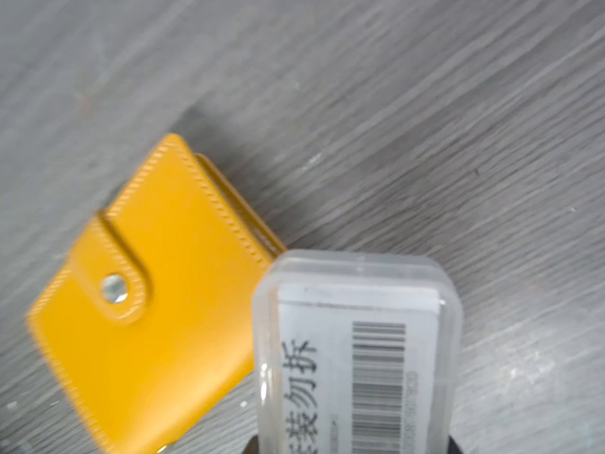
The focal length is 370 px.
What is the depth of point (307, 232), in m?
0.140
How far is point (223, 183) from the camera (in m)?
0.137
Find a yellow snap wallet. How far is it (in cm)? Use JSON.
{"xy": [140, 317], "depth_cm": 13.8}
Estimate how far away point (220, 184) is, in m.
0.134
